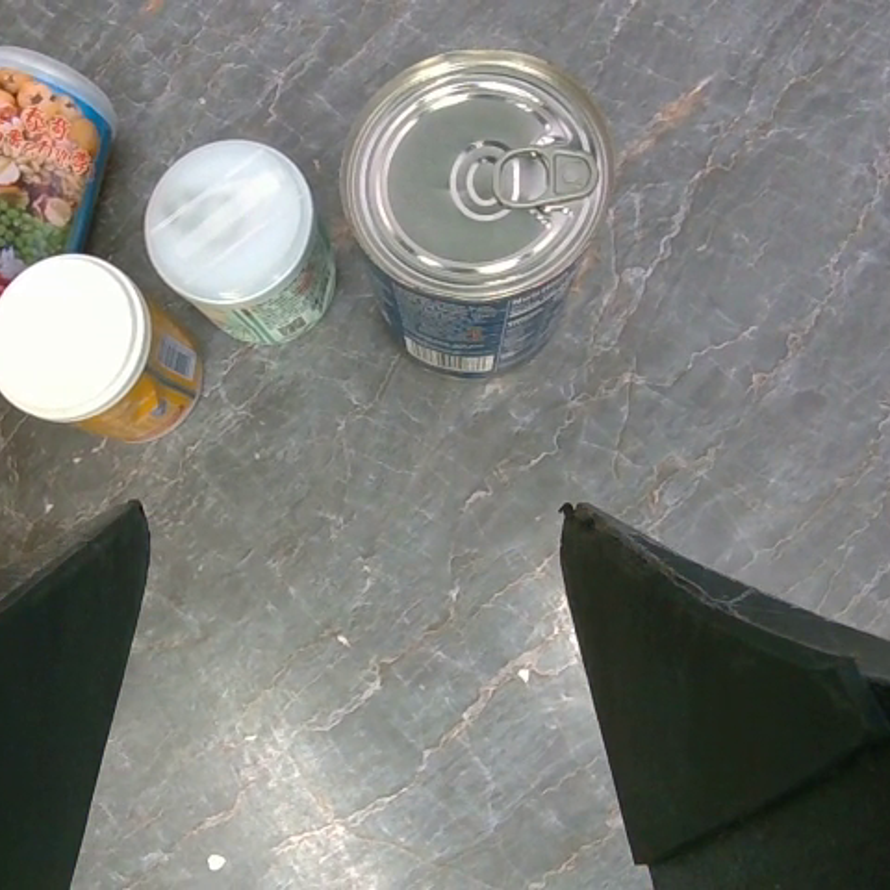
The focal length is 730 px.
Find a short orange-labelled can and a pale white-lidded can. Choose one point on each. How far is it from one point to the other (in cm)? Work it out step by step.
Short orange-labelled can: pixel (91, 347), depth ≈ 27.6 cm
Pale white-lidded can: pixel (241, 241), depth ≈ 27.8 cm
Difference across the image ≈ 7.0 cm
Depth difference = 27.8 - 27.6 = 0.2 cm
Total distance = sqrt(difference across the image^2 + depth difference^2) = sqrt(7.0^2 + 0.2^2) = 7.0 cm
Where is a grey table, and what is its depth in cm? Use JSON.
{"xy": [379, 614], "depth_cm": 32.0}
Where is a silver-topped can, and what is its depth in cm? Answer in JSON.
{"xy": [475, 195], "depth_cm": 22.9}
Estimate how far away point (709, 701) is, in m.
0.089
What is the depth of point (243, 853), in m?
0.313
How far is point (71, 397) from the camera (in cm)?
27.5
